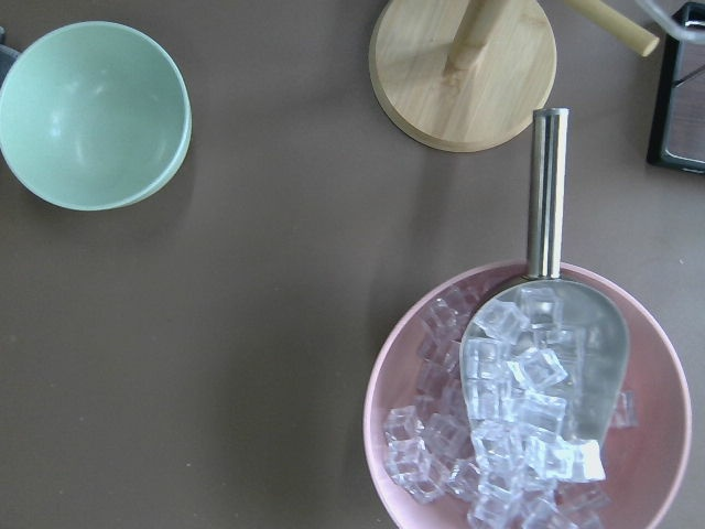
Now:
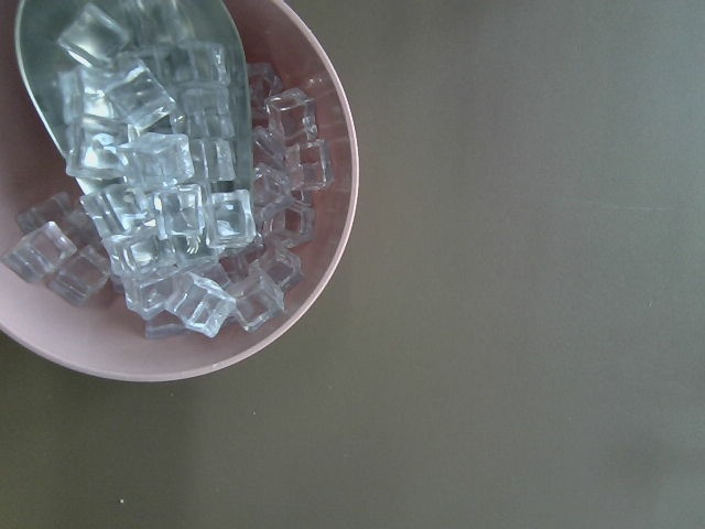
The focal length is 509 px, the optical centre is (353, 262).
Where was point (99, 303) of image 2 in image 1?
[433, 502]
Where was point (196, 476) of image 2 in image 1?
out of view
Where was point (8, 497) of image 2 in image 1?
out of view
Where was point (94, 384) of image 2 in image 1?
out of view
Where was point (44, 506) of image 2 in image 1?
out of view
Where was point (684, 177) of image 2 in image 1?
out of view
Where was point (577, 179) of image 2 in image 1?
out of view
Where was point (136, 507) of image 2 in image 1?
out of view
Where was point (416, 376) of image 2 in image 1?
out of view
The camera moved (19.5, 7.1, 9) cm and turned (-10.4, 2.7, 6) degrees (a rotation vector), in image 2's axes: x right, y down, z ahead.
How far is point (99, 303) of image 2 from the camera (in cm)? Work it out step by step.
Match in image 1: (433, 502)
Lens distortion: small
Without the rotation = (433, 502) rotated by (10.4, -2.7, -6) degrees = (423, 388)
Disparity in x = 423 - 99 = 324 px
Pixels from centre = 423 - 353 = 70 px
Depth = (focal length * move right - pixels from centre * move ahead) / disparity = (509 * 19.5 - 70 * 9) / 324 = (9925.5 - 630) / 324 = 9295.5 / 324 = 28.7 cm
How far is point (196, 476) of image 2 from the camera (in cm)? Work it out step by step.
Match in image 1: out of view, so can't triangulate
Depth: about 35.1 cm
